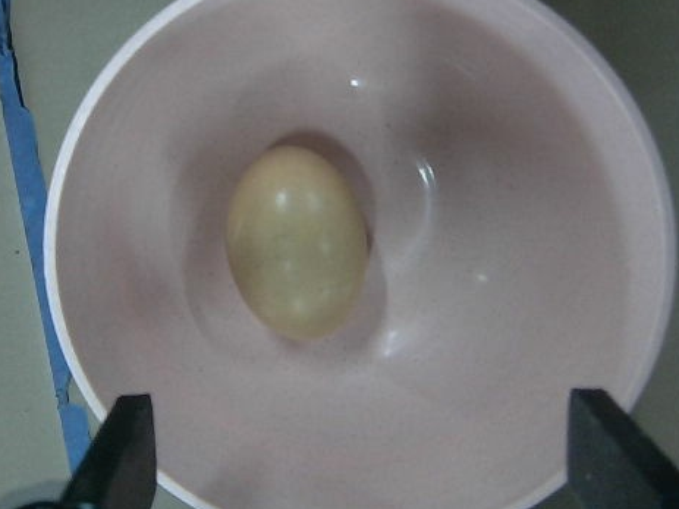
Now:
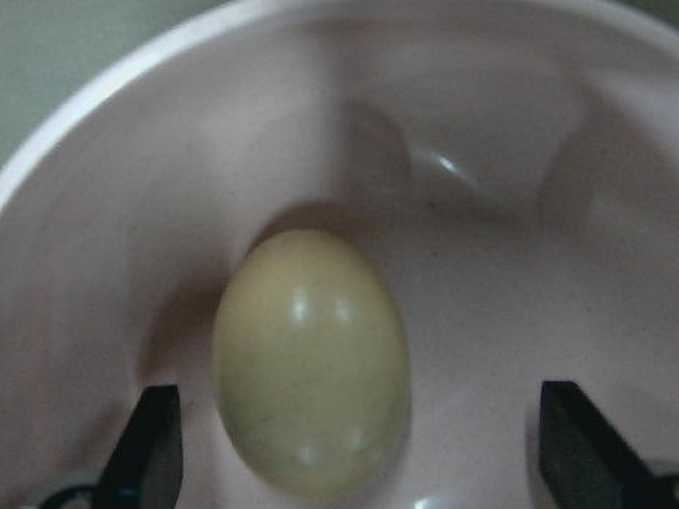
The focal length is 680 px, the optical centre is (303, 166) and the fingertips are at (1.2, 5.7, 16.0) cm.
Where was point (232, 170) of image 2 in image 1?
[237, 114]
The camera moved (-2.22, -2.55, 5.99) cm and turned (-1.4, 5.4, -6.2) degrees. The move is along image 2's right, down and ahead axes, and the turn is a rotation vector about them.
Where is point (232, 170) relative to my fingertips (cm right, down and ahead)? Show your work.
In image 1: (237, 114)
Lens distortion: small
Without the rotation = (237, 114) rotated by (1.4, -5.4, 6.2) degrees = (178, 86)
Shift in y = 86 - 170 = -84 px
Pixels from centre = 86 - 166 = -80 px
Depth = (focal length * move down - pixels from centre * move ahead) / shift = (680 * (-2.55) - (-80) * 5.99) / (-84) = (-1734 - (-479.2)) / (-84) = -1254.8 / (-84) = 14.9 cm
Right of the camera = (x - centre x) * depth / focal length = (232 - 303) * 14.9 / 680 = -1.6 cm
Down from the camera = (y - centre y) * depth / focal length = (170 - 166) * 14.9 / 680 = 0.1 cm
Offset = (right, down, depth) - fingertips = (-1.6, 0.1, 14.9) - (1.2, 5.7, 16.0) = (-2.8, -5.6, -1.1) cm
Between the fingers? no
